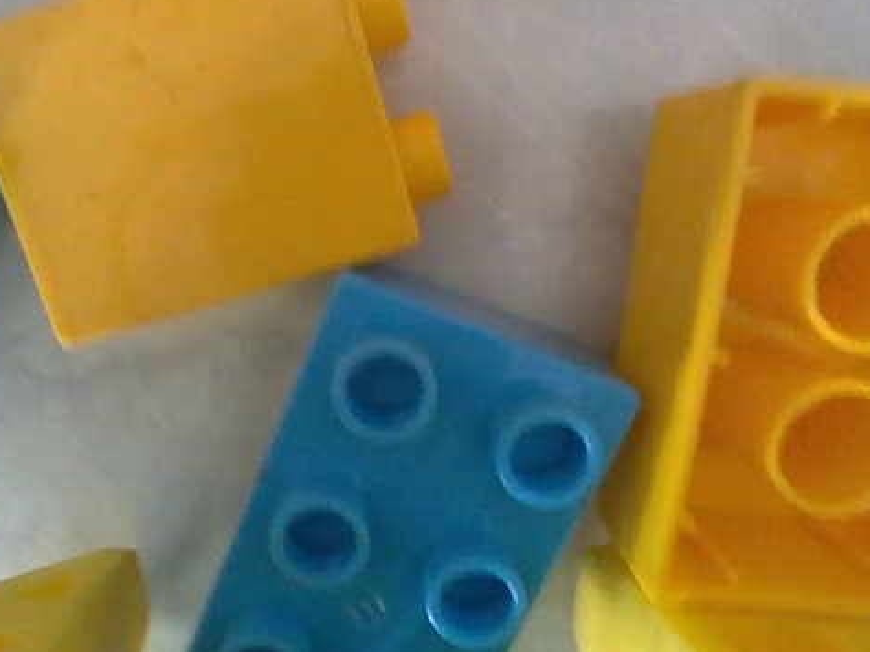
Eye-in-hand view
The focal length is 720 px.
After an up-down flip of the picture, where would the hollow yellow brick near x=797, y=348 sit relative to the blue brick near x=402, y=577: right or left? right
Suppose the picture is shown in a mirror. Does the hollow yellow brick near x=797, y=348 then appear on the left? yes
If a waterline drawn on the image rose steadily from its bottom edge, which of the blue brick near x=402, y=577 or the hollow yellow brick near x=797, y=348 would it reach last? the hollow yellow brick
